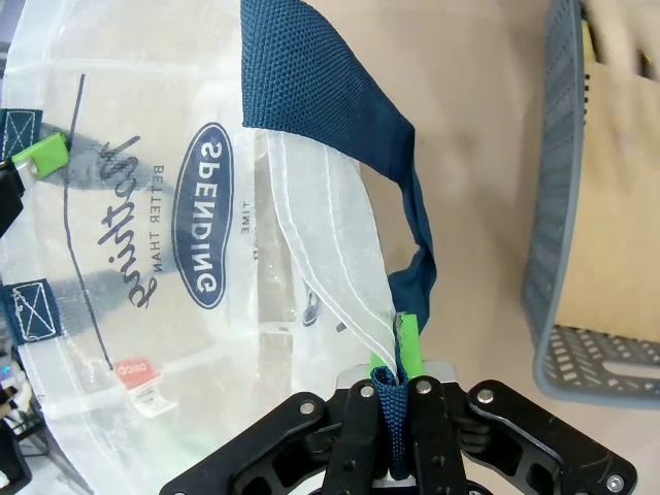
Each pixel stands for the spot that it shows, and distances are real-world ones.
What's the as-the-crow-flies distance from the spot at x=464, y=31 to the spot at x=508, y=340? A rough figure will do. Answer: About 28 centimeters
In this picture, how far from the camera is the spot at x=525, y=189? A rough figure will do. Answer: About 28 centimeters
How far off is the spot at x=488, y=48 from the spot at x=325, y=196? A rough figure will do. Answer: About 28 centimeters
